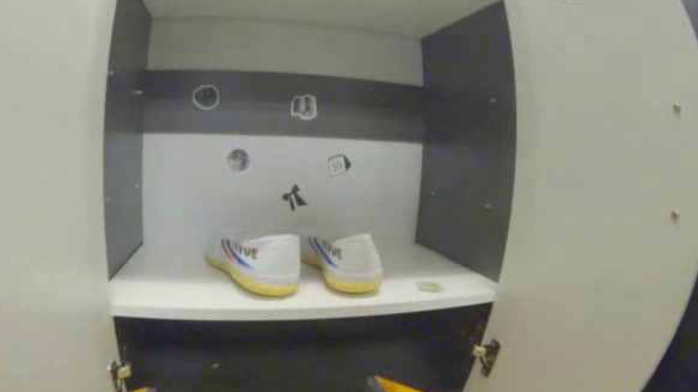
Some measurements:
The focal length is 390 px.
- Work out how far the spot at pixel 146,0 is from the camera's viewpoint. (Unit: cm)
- 46.4 cm
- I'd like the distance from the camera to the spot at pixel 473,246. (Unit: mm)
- 579 mm
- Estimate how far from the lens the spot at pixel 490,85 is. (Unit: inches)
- 20.8 in
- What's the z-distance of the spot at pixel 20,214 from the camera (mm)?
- 169 mm
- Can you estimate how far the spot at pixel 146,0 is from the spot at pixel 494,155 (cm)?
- 59.3 cm
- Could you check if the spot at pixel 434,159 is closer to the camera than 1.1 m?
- yes
